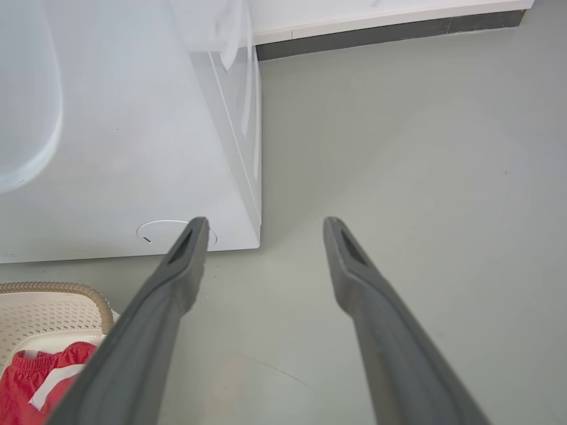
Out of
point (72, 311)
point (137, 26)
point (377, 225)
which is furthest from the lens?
point (377, 225)

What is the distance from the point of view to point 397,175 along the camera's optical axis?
1.809 feet

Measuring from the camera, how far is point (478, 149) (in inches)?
22.11

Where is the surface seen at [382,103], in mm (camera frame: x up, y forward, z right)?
(244, 656, 218)

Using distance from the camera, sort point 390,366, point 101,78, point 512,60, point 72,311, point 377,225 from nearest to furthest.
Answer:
point 390,366
point 101,78
point 72,311
point 377,225
point 512,60

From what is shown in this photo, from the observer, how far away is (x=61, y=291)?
319mm

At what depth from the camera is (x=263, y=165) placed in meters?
0.600

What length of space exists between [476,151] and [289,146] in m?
0.354

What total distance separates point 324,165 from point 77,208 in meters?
0.426

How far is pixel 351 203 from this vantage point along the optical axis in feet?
1.739

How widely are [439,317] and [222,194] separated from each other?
34.3 cm

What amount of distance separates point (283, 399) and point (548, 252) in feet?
1.447

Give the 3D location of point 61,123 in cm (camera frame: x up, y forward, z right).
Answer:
(7.6, 22.8, -19.0)

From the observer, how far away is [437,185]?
53.1 cm

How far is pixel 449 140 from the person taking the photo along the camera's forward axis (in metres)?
0.580

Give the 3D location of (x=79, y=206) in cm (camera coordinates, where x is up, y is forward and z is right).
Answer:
(0.7, 33.6, -25.3)

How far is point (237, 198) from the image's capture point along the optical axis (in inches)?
13.37

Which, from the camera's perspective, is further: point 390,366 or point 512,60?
point 512,60

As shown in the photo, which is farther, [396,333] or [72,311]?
[72,311]

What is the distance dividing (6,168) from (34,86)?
0.144m

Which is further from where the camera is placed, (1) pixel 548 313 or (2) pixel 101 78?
(1) pixel 548 313

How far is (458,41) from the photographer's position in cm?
74.0

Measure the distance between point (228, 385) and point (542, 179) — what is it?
1.999ft
